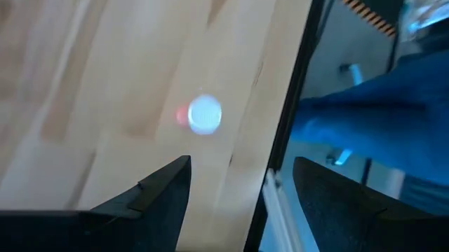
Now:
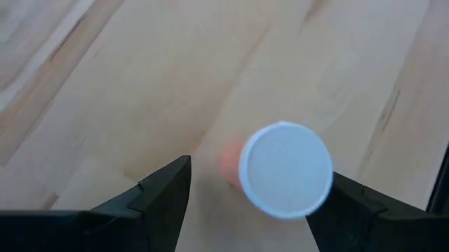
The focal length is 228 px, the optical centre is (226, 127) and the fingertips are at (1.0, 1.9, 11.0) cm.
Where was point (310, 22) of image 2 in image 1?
[213, 21]
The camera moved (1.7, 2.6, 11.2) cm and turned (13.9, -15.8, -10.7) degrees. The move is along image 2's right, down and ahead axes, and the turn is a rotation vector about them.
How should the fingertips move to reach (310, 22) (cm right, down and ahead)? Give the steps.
Same point in image 1: (213, 21)
Lens distortion: small
Corrected for the turn = (213, 21) rotated by (-13.9, 15.8, 10.7) degrees = (289, 86)
Parallax in y = 86 - 22 = 64 px
Pixels from centre = 86 - 127 = -41 px
Depth = (focal length * move down - pixels from centre * move ahead) / parallax = (228 * 2.6 - (-41) * 11.2) / 64 = (592.8 - (-459.2)) / 64 = 1052 / 64 = 16.4 cm
Right of the camera ≈ 6.1 cm
Down from the camera ≈ -7.7 cm
From the fingertips = (right, down, depth) - fingertips = (6.1, -7.7, 16.4) - (1.0, 1.9, 11.0) = (5.1, -9.6, 5.4) cm
Would closing now pinch that exact spot? no
